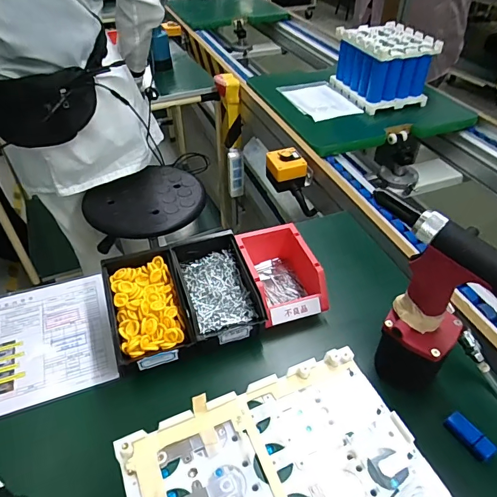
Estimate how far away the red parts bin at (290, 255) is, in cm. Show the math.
Endpoints: (270, 227), (301, 318)
Physical size ≈ 15.4 cm
Apparent size = √((301 − 270)² + (318 − 227)²) = 96 px
Focal length ≈ 400 px
Depth = focal length × physical size ÷ apparent size = 400 × 15.4 ÷ 96 = 64.2 cm
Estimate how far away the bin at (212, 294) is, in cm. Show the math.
Endpoints: (204, 235), (236, 341)
Physical size ≈ 16.9 cm
Apparent size = √((236 − 204)² + (341 − 235)²) = 111 px
Depth = focal length × physical size ÷ apparent size = 400 × 16.9 ÷ 111 = 60.9 cm
